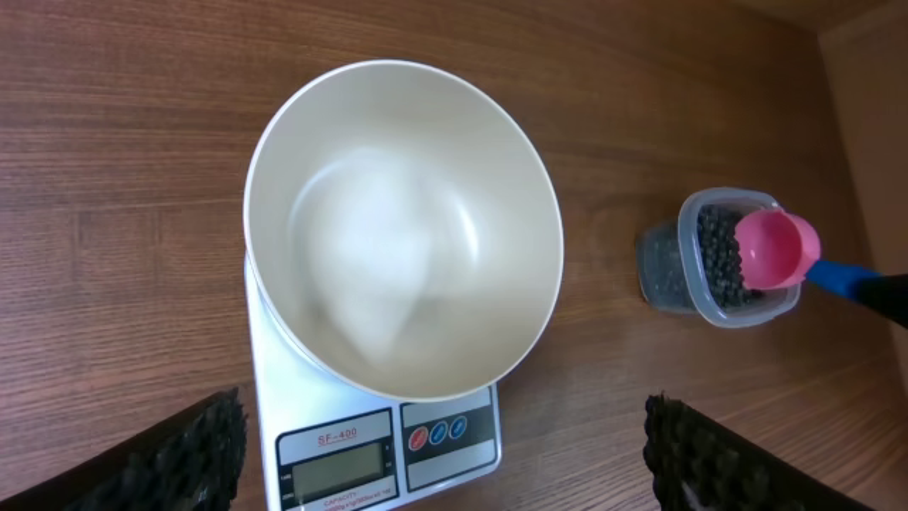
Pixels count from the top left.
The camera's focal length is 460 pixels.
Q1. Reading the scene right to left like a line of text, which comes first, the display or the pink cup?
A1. the pink cup

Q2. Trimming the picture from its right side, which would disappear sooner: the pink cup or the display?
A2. the pink cup

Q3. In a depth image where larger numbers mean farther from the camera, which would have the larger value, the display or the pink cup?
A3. the pink cup

